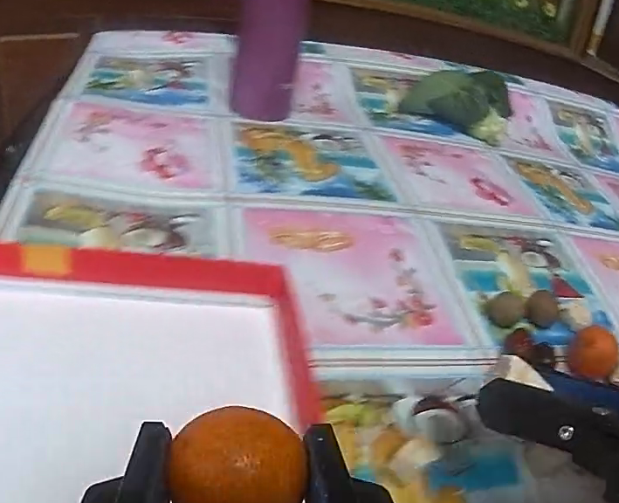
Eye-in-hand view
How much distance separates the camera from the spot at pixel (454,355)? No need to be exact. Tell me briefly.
Around 0.30 metres.

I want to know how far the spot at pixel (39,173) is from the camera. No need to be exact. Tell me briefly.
Somewhere near 0.35 metres.

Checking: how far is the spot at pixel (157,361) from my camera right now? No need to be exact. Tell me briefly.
0.25 metres, roughly.

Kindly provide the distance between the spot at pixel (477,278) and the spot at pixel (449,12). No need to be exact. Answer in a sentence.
It's about 1.27 metres.

